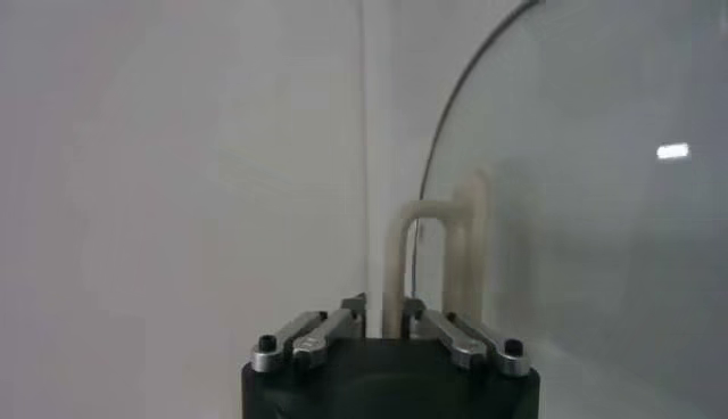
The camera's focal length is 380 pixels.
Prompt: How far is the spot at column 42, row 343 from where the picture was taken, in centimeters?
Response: about 50.1 cm

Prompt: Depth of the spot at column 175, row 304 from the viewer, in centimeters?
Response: about 53.2 cm

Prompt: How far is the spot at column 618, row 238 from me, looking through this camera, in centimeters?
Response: about 15.8 cm

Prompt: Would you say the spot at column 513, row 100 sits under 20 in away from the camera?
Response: yep

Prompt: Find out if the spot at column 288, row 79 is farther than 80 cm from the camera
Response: nope

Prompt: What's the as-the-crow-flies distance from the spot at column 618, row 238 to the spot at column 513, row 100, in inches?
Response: about 4.0 in

